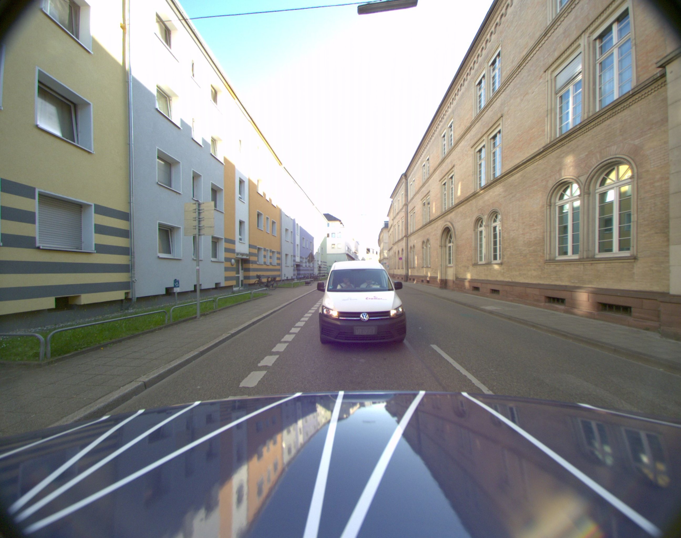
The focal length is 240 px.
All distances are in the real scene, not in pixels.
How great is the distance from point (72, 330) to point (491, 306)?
13921mm

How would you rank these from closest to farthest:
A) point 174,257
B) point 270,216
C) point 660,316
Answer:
point 660,316, point 174,257, point 270,216

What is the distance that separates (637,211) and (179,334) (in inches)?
464

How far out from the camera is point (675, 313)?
16.0 feet

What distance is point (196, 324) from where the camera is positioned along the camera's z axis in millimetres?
7026

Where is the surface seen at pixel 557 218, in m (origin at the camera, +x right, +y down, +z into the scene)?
(7.68, -1.91, 8.51)

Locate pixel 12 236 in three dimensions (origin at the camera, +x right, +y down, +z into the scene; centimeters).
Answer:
(-694, -74, 504)

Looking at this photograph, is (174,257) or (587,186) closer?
(587,186)

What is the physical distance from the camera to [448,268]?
18917mm

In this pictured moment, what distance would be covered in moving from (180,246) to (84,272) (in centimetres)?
387

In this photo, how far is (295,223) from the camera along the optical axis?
94.6ft

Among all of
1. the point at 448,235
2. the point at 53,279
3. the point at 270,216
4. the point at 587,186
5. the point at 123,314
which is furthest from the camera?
the point at 270,216

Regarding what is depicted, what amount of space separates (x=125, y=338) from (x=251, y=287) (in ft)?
40.7

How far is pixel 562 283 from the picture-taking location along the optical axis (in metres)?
8.06

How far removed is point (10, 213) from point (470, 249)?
1745cm

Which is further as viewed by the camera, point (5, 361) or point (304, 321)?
point (304, 321)

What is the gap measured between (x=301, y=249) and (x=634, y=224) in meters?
28.6

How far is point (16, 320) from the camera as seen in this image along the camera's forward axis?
510cm

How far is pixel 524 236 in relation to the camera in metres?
9.93

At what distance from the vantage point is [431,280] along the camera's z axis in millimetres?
21551

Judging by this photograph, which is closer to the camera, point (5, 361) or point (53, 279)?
point (5, 361)

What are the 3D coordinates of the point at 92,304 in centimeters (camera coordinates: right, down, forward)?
(-696, 92, 669)

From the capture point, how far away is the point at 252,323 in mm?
7325
